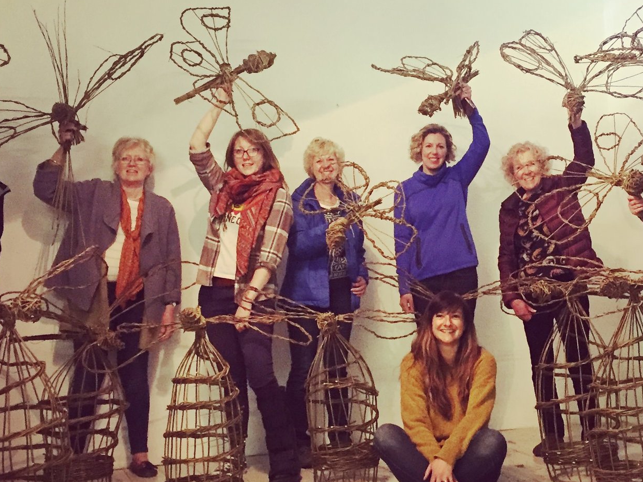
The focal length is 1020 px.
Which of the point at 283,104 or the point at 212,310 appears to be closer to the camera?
the point at 212,310

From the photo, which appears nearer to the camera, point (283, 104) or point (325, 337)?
point (325, 337)

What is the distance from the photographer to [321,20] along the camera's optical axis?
18.1 ft

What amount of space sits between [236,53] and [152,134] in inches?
24.5

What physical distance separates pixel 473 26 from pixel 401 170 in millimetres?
959

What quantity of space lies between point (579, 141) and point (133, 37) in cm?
230

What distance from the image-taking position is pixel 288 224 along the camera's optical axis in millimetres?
4604

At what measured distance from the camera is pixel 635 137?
5636 mm

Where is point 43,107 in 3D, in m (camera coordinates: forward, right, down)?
(5.11, -1.34, -0.65)

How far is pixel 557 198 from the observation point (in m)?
4.65

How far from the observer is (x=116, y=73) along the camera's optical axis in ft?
17.1

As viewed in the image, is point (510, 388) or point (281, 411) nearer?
point (281, 411)

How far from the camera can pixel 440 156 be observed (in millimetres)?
4929

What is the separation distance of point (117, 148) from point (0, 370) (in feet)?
4.80

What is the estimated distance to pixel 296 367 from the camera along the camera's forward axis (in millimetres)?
4941

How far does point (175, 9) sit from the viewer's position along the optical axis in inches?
210

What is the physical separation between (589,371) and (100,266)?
230 cm

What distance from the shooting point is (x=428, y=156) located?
16.2 ft

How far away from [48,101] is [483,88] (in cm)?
235

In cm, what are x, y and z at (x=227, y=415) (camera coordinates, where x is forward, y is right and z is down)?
(416, -37, 69)

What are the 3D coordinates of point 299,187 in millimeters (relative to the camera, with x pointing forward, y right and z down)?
(5012, -102, -260)
